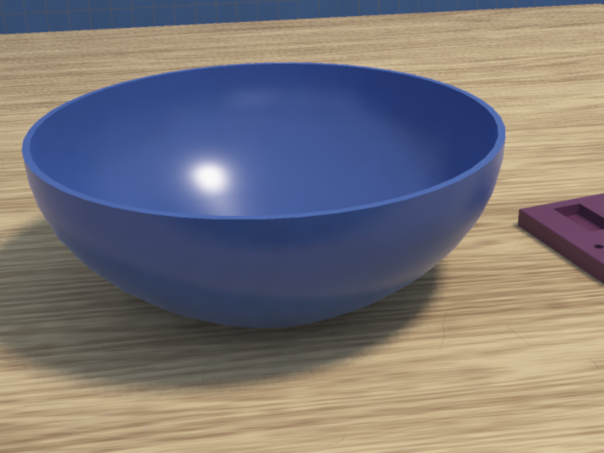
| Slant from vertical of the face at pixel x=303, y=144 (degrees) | 37° |
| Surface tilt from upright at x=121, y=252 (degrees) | 13° |
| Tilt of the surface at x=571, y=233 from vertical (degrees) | 90° |
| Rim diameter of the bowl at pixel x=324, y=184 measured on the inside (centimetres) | 24 centimetres |
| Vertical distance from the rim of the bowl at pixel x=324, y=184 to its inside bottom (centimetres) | 8 centimetres |
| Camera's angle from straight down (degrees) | 66° |
